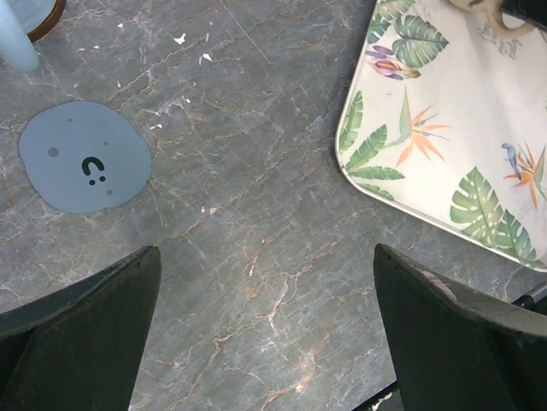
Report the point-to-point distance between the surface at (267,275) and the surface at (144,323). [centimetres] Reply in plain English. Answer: Best guess: 18.6cm.
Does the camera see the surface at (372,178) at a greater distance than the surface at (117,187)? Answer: yes
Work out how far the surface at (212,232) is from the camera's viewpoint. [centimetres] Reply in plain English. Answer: Maybe 29.7cm.
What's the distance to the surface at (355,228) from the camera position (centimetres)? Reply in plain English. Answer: 34.0cm, roughly.
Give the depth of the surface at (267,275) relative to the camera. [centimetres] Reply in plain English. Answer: About 30.9cm.
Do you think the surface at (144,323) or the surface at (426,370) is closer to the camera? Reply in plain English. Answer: The surface at (426,370), I think.
